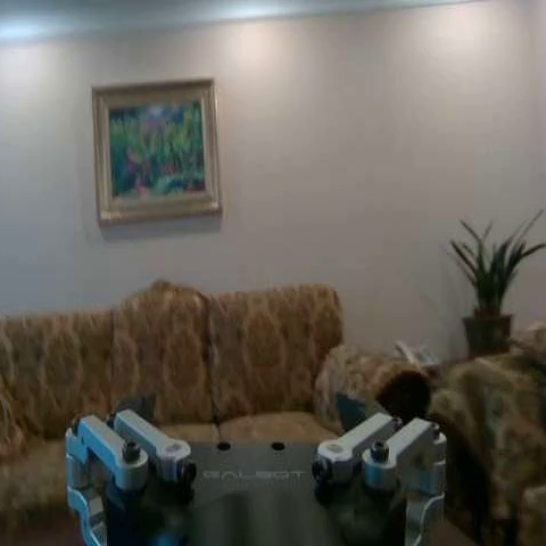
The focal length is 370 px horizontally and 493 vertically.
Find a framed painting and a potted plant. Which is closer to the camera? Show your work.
Framed painting: at (157, 150), depth ≈ 235.2 cm
Potted plant: at (495, 279), depth ≈ 211.2 cm
Comparison: 211.2 < 235.2
Closer: potted plant
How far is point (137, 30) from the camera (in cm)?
239.4
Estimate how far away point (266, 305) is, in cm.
204.0
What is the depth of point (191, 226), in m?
2.348
